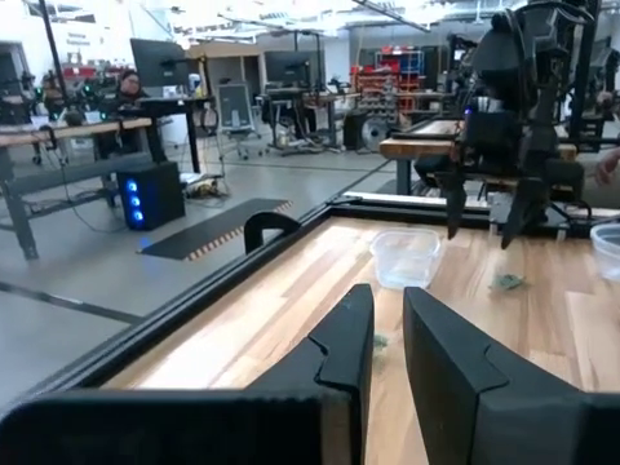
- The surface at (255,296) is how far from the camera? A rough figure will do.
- It's roughly 0.6 metres from the lens.
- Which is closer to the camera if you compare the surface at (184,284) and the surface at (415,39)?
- Looks like the surface at (184,284).
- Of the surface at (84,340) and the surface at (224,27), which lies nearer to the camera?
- The surface at (84,340) is closer.
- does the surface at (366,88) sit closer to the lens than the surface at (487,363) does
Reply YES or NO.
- NO.
